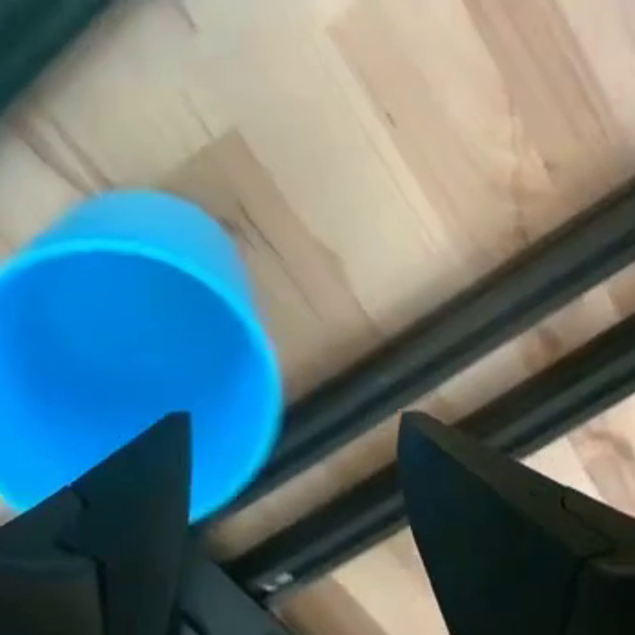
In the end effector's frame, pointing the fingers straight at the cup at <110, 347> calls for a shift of 6.3 centimetres left and 3.4 centimetres down.
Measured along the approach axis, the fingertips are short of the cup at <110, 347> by 12.5 centimetres.
